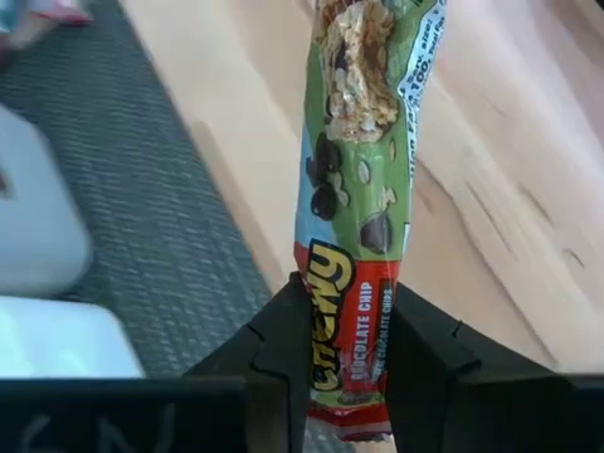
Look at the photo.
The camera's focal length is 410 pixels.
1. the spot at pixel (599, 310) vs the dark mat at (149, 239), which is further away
Looks like the dark mat at (149, 239).
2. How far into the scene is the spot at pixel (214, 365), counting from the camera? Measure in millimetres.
It's about 61 millimetres away.
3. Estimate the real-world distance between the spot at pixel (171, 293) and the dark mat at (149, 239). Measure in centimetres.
I get 3.6 centimetres.
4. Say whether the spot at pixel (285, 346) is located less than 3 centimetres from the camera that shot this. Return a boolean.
false
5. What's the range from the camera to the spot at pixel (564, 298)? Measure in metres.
0.207 metres, roughly.
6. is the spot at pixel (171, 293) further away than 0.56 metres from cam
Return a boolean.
false
